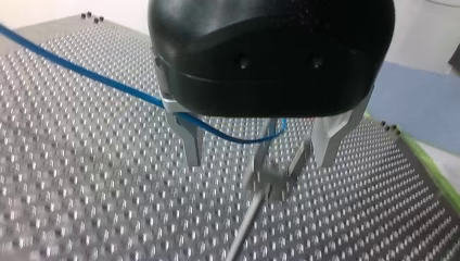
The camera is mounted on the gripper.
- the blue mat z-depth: 41.3 inches
